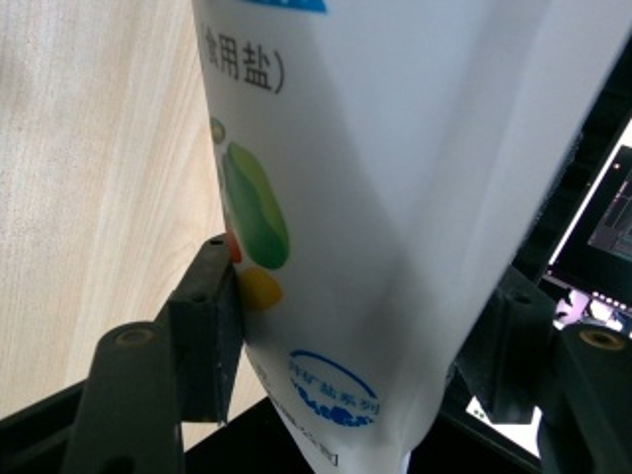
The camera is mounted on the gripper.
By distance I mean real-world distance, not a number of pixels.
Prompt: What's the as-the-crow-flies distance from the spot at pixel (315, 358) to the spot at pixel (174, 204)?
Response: Best guess: 18.5 cm.

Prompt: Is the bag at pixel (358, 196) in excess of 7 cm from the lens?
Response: Nope.

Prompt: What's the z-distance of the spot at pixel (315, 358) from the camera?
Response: Close to 8.0 cm.

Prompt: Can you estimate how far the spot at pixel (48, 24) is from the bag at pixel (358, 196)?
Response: approx 15.4 cm

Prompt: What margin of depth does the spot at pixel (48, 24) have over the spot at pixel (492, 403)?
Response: The gap is 7.0 cm.

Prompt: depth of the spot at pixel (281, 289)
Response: Maybe 7.6 cm.

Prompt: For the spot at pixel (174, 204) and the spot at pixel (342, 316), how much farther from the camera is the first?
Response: Estimated 16.9 cm.

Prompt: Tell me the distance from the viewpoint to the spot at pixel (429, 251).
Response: Estimated at 6.2 cm.

